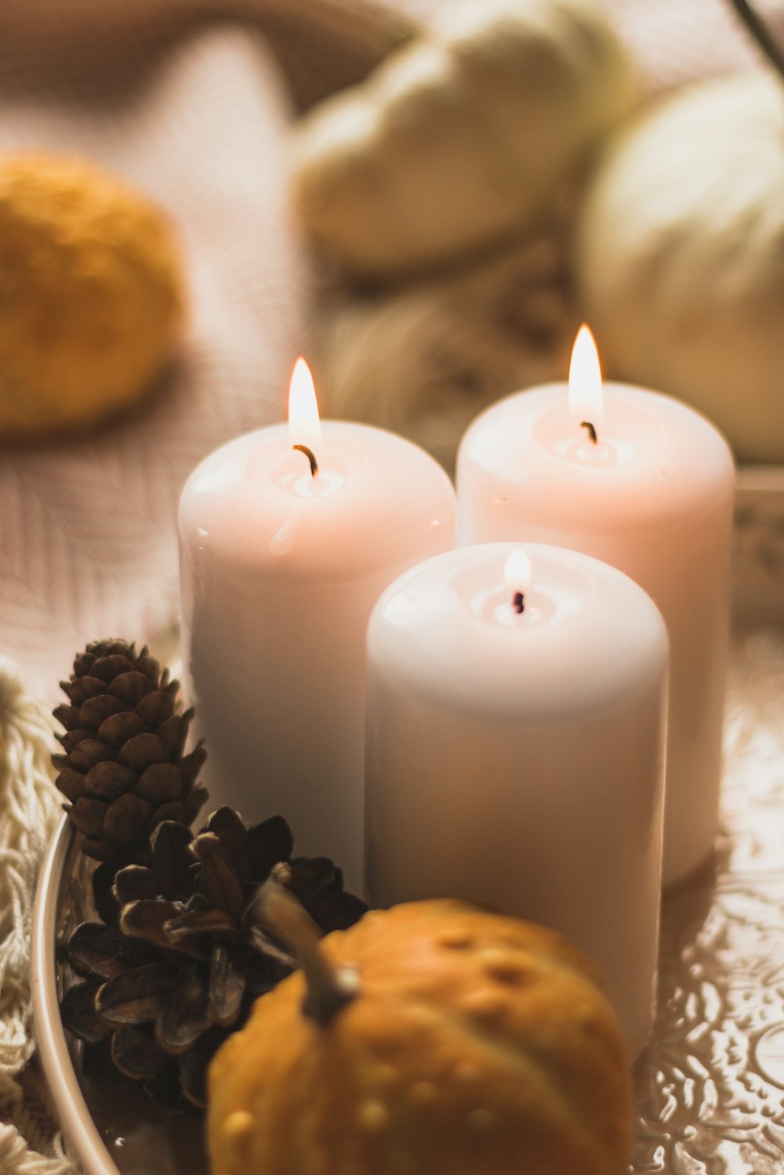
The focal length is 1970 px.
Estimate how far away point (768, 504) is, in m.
0.657
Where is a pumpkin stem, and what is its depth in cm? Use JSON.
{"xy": [307, 952], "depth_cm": 36.9}
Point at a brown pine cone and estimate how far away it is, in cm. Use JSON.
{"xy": [188, 949], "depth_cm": 42.7}
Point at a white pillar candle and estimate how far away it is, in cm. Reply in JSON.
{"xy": [626, 529], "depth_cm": 47.8}
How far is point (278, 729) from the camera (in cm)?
47.5
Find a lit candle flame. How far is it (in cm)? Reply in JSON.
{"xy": [586, 380], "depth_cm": 49.5}
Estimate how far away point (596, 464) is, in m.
0.489
